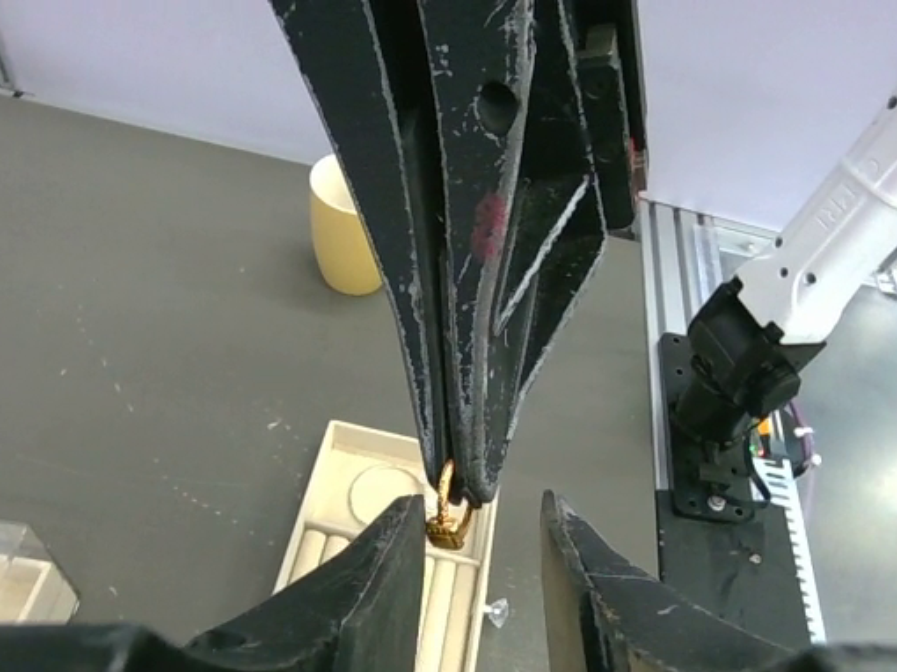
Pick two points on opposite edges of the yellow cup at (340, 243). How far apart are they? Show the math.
Physical size ≈ 11.3 cm
Edge pixels: (314, 166), (357, 294)
Size in pixels = √((357 − 314)² + (294 − 166)²) = 135 px
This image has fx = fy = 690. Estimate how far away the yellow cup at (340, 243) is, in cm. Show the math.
Distance from the camera = focal length × physical size / size in pixels = 690 × 11.3 / 135 = 57.8 cm
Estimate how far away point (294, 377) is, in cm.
56.1
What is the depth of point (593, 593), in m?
0.090
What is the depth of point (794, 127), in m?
0.718
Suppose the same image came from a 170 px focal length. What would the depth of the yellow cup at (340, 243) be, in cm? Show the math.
Distance from the camera = focal length × physical size / size in pixels = 170 × 11.3 / 135 = 14.2 cm
